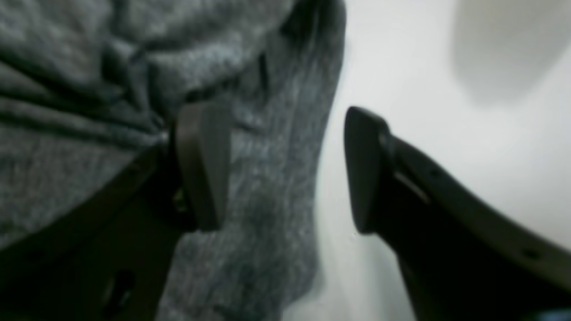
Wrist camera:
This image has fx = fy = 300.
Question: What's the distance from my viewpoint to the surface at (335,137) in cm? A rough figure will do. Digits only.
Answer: 16

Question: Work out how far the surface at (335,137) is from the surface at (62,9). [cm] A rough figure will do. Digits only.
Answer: 14

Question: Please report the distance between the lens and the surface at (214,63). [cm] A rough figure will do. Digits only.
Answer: 13

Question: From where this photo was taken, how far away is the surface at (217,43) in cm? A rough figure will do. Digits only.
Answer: 14

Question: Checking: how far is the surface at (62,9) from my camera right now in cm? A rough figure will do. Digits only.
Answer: 14

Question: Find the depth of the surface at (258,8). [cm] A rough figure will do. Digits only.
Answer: 15

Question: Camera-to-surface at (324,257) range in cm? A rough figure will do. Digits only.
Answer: 16

